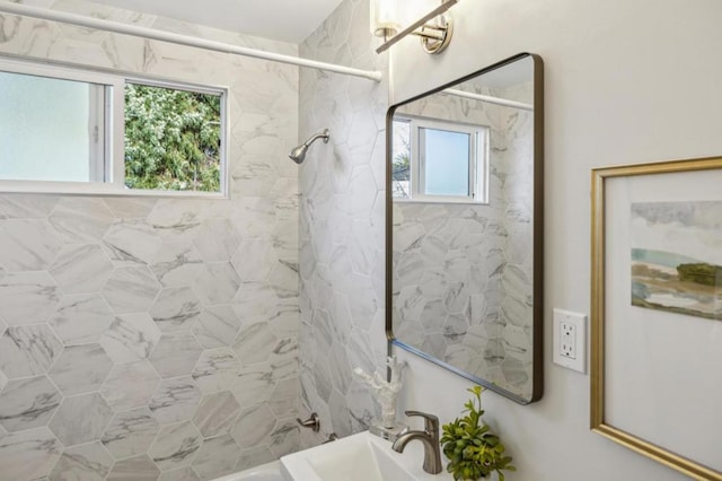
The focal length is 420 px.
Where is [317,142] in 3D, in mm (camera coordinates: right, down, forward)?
(-224, -504, 2195)

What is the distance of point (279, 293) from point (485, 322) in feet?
4.85

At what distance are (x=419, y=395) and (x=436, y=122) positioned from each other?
915 mm

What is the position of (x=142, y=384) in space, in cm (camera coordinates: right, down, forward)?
(-107, 71, 209)

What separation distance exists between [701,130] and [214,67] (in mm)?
2137

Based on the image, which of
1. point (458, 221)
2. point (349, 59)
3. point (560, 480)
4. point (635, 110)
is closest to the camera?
point (635, 110)

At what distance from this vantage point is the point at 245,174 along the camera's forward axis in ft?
7.55

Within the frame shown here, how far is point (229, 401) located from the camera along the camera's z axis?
229cm

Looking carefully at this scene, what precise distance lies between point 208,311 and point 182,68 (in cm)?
125

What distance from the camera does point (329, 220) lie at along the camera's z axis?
208 cm

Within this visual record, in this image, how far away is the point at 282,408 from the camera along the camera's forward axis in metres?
2.44

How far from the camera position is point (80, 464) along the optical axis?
6.46 ft

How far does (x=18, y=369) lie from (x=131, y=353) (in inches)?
17.1

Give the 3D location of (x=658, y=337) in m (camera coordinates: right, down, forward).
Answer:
(0.54, 0.17, 0.77)

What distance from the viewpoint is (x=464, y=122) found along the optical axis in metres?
1.25

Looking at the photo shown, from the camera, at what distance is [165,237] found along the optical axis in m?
2.12

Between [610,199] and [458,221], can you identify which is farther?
[458,221]

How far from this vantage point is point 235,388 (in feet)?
7.56

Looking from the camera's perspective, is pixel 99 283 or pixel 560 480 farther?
pixel 99 283

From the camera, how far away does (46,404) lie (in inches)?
75.1

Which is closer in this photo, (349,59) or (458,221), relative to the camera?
(458,221)

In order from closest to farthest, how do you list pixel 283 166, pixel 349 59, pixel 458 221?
pixel 458 221 < pixel 349 59 < pixel 283 166

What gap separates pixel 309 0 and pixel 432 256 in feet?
4.49
